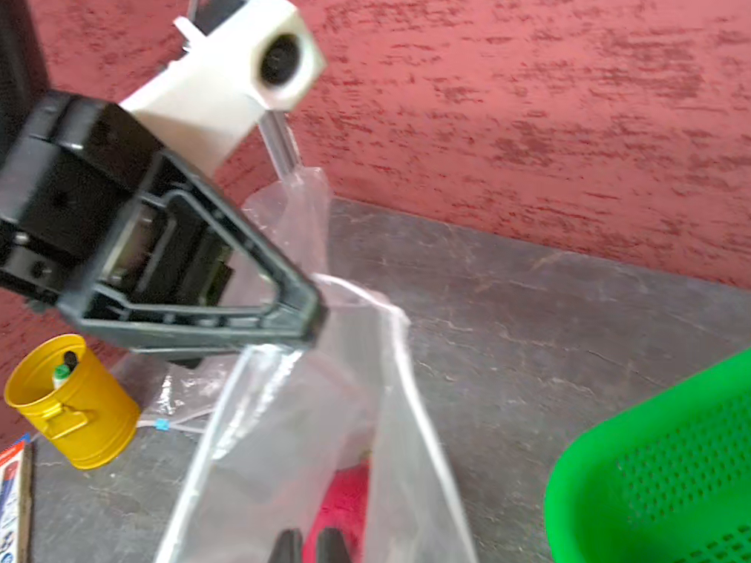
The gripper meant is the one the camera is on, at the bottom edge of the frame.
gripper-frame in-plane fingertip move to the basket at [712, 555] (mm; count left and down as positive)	(-262, 211)
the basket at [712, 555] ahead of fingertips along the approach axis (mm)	155
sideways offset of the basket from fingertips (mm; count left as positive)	-262
